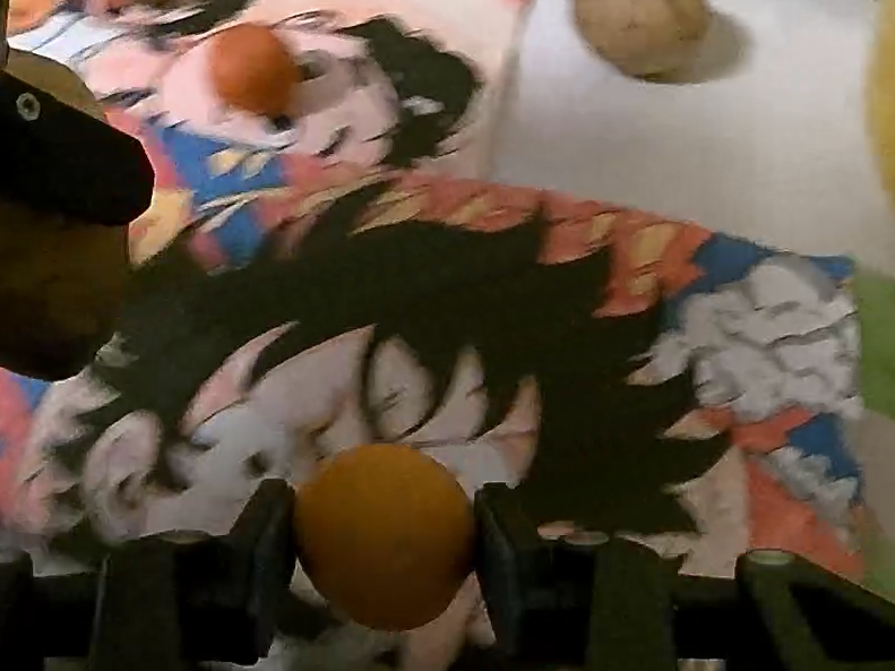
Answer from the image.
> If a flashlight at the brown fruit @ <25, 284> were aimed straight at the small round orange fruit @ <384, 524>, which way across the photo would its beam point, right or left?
right
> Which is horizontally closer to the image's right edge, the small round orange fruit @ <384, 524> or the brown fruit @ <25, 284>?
the small round orange fruit
